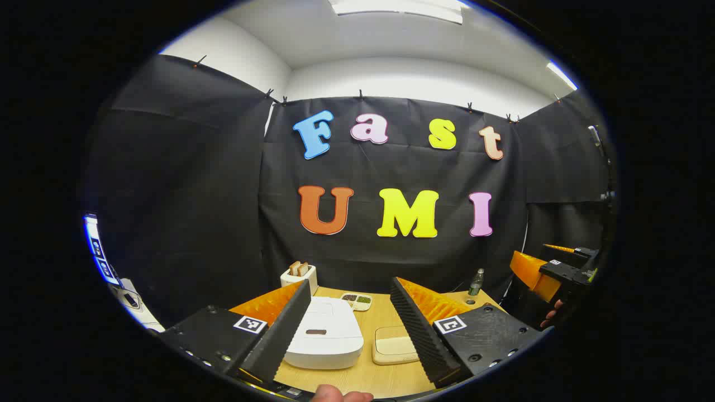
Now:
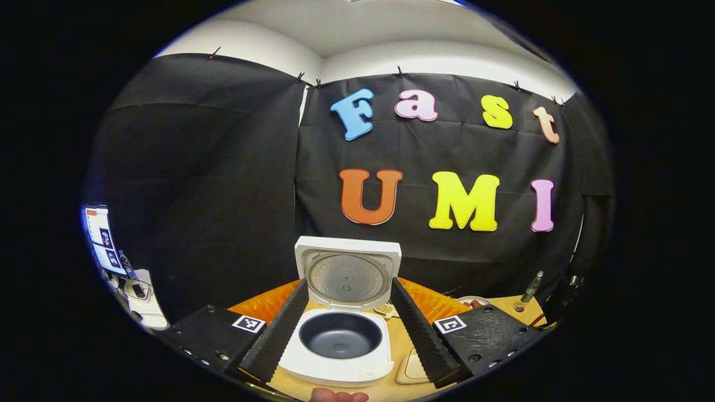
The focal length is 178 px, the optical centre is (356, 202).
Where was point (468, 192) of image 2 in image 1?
[410, 205]
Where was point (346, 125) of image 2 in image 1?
[306, 145]
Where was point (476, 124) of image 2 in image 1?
[421, 146]
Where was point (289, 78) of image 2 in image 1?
[258, 94]
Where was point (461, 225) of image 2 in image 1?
[405, 233]
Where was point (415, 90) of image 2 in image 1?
[371, 114]
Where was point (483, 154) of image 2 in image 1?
[425, 172]
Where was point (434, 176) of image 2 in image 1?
[381, 193]
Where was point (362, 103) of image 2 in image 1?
[322, 124]
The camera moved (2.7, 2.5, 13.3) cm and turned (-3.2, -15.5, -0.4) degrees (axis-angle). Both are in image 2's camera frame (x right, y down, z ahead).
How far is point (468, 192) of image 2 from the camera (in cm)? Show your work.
In image 1: (410, 205)
Lens distortion: too large to triangulate
Depth: about 70.4 cm
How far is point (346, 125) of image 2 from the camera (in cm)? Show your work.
In image 1: (306, 145)
Lens distortion: too large to triangulate
Depth: about 92.1 cm
